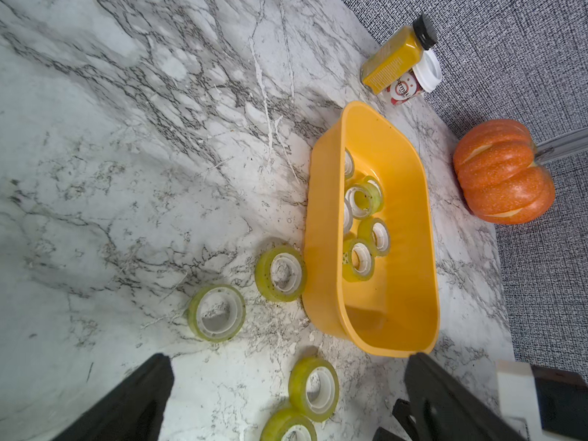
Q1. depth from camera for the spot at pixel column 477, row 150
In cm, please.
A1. That's 51.2 cm.

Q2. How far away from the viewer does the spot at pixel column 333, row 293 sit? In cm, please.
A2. The camera is 19.1 cm from the spot at pixel column 333, row 293.

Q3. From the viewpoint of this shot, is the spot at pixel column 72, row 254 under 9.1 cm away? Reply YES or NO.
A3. NO

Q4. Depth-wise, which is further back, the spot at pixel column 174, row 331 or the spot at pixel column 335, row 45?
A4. My answer is the spot at pixel column 335, row 45.

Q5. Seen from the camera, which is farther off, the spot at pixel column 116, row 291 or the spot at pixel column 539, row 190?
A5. The farther one is the spot at pixel column 539, row 190.

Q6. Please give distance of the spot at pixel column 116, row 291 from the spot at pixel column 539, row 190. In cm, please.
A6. Estimated: 65.9 cm.

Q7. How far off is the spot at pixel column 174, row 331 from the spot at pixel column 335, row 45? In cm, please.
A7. Straight line: 42.1 cm.

